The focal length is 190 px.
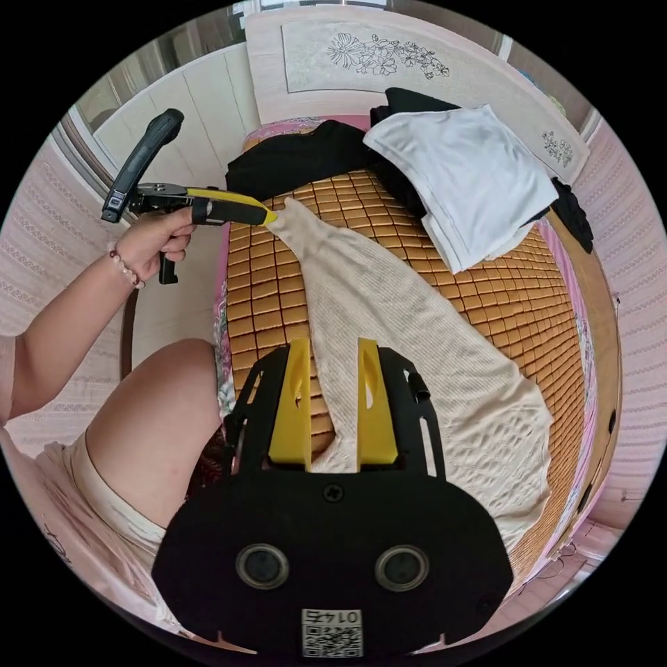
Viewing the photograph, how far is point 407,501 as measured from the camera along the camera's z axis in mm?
40

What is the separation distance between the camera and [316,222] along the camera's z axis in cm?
26.1

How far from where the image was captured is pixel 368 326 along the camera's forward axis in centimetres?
25.3

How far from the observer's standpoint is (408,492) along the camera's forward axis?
0.140ft

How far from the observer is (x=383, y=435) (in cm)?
6.5

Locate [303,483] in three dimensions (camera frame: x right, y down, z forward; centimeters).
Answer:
(-0.9, 4.0, 4.6)

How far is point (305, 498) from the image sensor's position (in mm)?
42

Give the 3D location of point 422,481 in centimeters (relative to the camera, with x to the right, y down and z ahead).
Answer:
(2.6, 4.2, 4.5)

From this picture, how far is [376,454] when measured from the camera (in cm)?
5.9

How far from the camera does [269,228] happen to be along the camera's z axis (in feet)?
0.88

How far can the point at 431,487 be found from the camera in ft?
0.14
